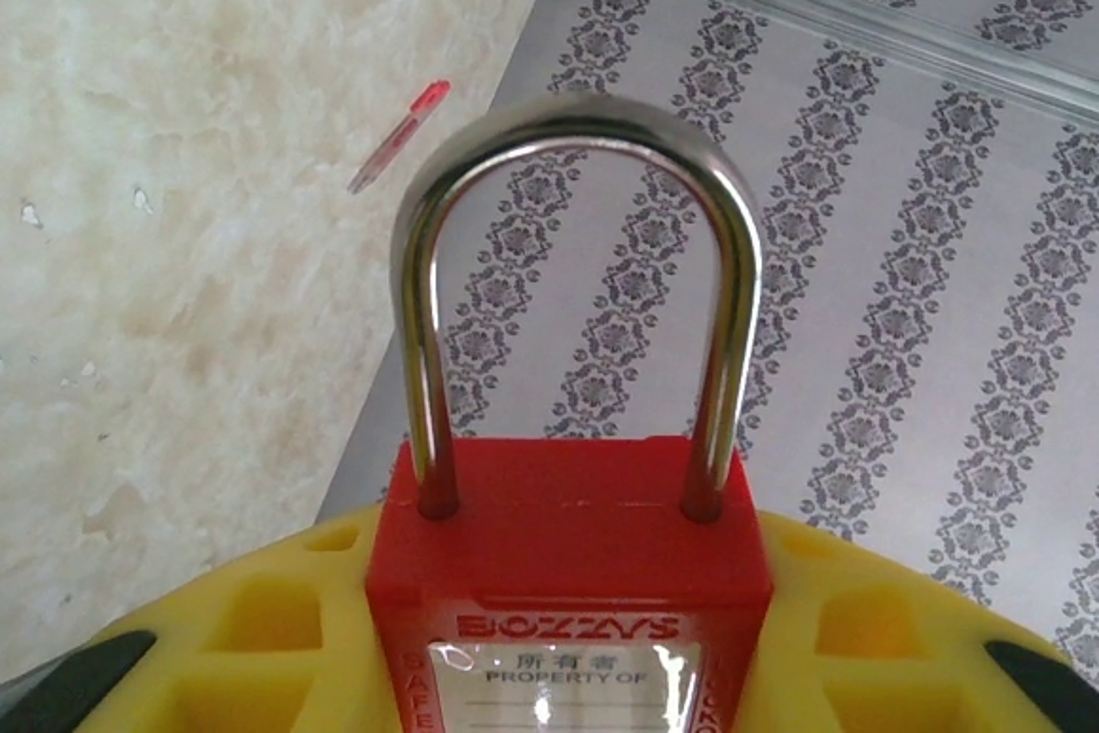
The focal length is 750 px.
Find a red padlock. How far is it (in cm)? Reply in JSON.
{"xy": [594, 589], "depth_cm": 7.1}
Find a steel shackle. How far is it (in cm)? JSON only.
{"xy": [567, 122], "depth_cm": 6.2}
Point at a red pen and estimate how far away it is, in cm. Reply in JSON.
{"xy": [429, 99], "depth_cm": 56.3}
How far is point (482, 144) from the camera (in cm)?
6.3
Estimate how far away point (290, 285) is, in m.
0.46
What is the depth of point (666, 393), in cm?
77.1
